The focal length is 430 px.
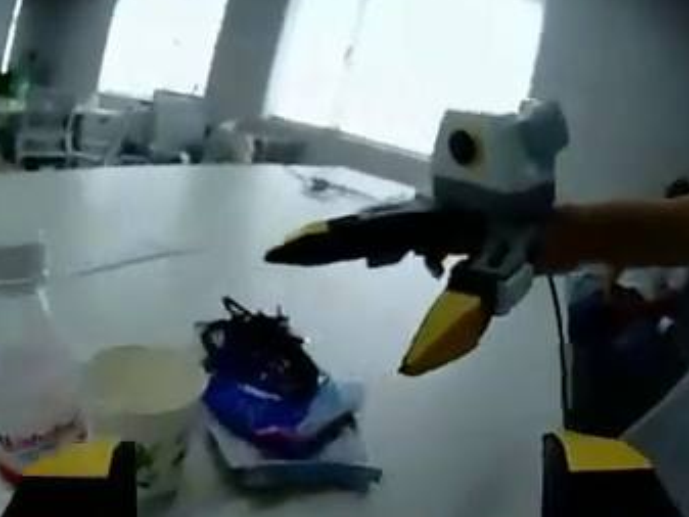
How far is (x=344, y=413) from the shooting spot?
1.077 ft

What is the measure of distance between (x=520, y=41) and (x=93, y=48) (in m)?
4.097

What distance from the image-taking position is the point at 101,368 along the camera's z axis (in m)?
0.217

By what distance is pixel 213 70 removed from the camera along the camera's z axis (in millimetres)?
3079

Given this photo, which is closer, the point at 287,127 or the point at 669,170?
the point at 669,170

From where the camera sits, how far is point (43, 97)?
2489 millimetres

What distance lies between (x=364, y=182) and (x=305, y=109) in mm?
1317

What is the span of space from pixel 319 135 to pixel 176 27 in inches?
71.58

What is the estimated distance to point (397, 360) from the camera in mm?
472

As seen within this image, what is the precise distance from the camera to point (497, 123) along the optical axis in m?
0.243

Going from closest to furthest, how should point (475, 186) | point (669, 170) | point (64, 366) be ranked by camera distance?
point (64, 366), point (475, 186), point (669, 170)

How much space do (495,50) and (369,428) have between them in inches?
98.69

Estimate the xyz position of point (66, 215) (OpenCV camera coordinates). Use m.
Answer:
(-0.480, -0.075, 0.639)

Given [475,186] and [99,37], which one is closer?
[475,186]

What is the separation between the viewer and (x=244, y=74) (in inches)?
116.74

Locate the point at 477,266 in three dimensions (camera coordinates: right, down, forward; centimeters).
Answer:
(7.0, 0.4, 22.1)

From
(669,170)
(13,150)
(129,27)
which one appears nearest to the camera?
(669,170)

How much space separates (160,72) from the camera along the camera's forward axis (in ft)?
10.958

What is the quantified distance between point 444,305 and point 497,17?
2622 millimetres

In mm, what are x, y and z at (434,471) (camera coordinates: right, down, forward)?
(73, 169, 313)

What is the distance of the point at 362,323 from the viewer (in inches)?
21.46

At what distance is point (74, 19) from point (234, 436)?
5.452 meters

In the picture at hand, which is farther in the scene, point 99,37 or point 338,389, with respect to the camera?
point 99,37
